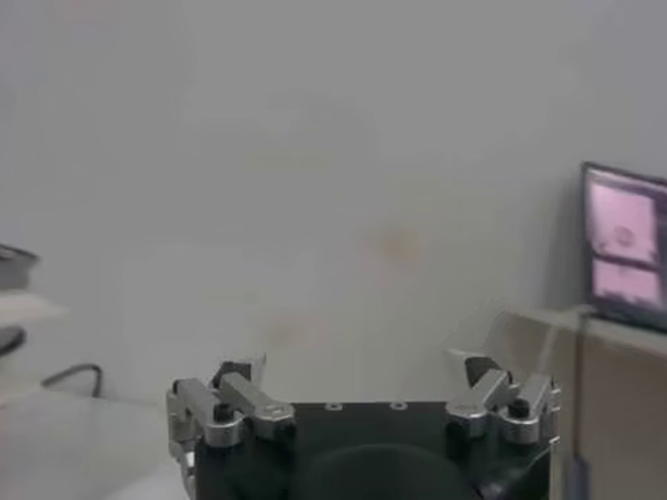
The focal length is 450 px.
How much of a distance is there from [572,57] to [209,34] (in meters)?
0.59

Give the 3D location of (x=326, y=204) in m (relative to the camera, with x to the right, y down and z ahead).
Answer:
(-0.010, -0.070, 0.696)

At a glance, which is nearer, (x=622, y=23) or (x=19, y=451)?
(x=19, y=451)

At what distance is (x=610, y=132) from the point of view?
748 millimetres

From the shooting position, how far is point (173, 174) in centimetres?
67.5

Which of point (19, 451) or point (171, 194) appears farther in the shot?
point (171, 194)

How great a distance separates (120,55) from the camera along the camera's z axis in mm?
674

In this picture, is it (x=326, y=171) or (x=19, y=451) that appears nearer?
(x=19, y=451)

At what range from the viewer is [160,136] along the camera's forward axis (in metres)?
0.68

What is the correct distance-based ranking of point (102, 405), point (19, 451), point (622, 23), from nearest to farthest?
point (19, 451) < point (102, 405) < point (622, 23)

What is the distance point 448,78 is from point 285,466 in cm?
70.6

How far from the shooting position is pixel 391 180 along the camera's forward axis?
2.320 ft

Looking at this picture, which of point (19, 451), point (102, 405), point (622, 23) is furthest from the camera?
point (622, 23)

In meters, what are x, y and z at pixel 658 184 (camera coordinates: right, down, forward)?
(0.530, -0.107, 0.727)

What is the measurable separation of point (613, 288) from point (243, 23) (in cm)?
67.7

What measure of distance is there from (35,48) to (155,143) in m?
0.22

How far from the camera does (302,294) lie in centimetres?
69.3

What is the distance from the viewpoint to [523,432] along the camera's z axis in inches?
5.74

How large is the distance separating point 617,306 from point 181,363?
64.4 cm

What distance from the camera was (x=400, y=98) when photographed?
710mm

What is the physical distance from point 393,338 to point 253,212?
0.29 meters

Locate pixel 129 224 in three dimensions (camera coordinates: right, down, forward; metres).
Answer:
(-0.302, -0.037, 0.668)

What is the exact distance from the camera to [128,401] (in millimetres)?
666
